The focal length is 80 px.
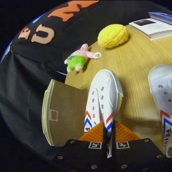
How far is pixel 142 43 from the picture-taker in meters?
0.207

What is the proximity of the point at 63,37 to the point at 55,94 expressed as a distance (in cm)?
71.7

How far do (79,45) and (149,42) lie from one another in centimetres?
70.3

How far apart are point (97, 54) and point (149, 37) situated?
300 mm

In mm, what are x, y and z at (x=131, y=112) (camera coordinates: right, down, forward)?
(126, 88, 188)

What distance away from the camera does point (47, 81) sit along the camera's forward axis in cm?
101.5

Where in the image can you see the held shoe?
(103, 100)

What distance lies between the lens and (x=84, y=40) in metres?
0.655

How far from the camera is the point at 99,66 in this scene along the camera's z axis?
1.256 ft

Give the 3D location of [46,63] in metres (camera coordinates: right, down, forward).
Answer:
(-0.616, -0.381, 1.019)

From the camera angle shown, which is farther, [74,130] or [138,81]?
[74,130]

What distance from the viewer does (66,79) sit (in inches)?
29.25

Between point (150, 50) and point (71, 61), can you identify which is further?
point (71, 61)

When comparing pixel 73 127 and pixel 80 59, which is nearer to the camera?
pixel 73 127

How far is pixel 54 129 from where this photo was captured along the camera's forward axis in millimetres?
202

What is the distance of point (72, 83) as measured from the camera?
584 mm

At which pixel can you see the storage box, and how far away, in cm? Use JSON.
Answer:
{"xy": [63, 112], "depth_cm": 25.3}

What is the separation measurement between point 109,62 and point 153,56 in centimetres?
19.2

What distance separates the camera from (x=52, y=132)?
195 mm
